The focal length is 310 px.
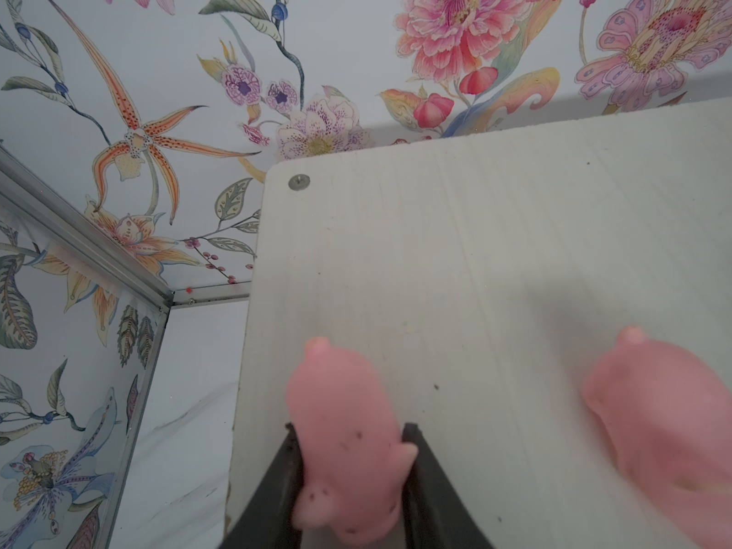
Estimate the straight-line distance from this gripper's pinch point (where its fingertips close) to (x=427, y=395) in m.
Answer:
0.028

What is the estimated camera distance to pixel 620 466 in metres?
0.091

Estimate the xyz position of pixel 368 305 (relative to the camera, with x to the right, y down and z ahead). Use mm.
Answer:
(1, 12, 126)

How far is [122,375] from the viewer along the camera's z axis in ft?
1.598

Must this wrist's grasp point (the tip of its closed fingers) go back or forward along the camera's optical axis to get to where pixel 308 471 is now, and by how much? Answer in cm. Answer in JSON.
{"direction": "back", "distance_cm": 1.8}

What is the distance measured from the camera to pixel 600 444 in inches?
3.82

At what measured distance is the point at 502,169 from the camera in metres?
0.158

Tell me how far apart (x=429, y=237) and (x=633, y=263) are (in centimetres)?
8.0

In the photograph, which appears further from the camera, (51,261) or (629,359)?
(51,261)

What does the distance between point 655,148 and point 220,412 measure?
522 mm

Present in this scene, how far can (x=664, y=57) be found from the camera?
0.326 metres

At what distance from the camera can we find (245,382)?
0.374 ft

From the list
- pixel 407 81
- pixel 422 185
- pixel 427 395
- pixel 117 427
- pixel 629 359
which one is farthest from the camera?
pixel 117 427

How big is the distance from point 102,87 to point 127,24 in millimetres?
71

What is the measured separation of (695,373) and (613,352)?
1.6cm

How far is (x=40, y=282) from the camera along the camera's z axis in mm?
376

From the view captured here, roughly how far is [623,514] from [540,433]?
25 mm

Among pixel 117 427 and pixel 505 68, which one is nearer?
pixel 505 68

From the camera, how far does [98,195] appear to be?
38.5 centimetres

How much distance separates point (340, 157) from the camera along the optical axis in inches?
6.83

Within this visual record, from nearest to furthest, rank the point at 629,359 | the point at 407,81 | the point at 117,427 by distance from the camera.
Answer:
1. the point at 629,359
2. the point at 407,81
3. the point at 117,427

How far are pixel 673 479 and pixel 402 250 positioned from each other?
100 millimetres

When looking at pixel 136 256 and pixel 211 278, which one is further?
pixel 211 278

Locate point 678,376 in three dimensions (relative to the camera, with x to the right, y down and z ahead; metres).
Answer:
(0.079, 0.024, 0.081)

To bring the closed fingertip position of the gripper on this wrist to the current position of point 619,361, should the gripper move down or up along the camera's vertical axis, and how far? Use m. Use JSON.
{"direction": "up", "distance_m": 0.026}

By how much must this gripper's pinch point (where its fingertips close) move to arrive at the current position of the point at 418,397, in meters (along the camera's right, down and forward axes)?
(0.021, -0.009, 0.011)

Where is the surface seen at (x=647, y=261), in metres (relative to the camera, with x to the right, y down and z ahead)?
(0.112, -0.005, 0.127)
